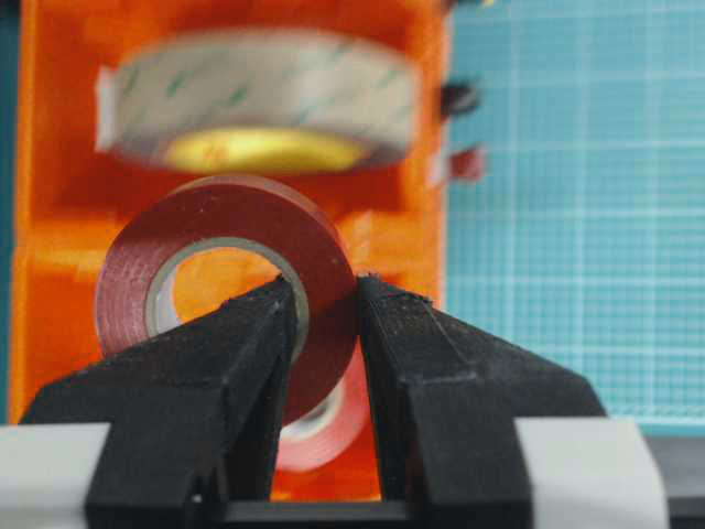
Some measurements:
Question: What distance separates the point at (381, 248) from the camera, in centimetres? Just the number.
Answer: 27.8

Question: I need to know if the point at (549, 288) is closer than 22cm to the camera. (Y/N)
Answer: N

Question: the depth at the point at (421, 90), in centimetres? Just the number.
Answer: 27.7

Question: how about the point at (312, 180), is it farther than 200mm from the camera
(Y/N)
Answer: Y

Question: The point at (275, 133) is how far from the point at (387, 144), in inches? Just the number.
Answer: 1.8

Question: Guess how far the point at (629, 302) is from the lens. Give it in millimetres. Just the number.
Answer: 518

